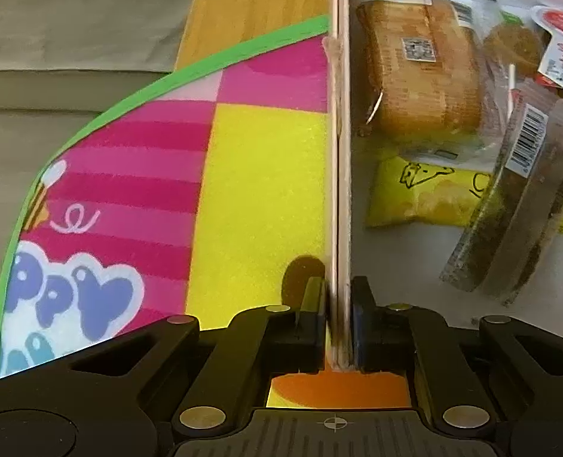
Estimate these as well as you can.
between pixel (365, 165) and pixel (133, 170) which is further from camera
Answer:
Pixel (133, 170).
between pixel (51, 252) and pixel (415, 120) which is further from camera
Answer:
Pixel (51, 252).
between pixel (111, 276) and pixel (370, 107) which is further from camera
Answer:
Pixel (111, 276).
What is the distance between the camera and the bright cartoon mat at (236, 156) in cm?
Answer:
21.7 centimetres.
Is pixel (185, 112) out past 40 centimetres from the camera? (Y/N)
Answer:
N.
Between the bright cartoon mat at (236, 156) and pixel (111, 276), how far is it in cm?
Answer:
8.8 centimetres.
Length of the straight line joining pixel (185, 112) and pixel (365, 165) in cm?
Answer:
10.0 centimetres.
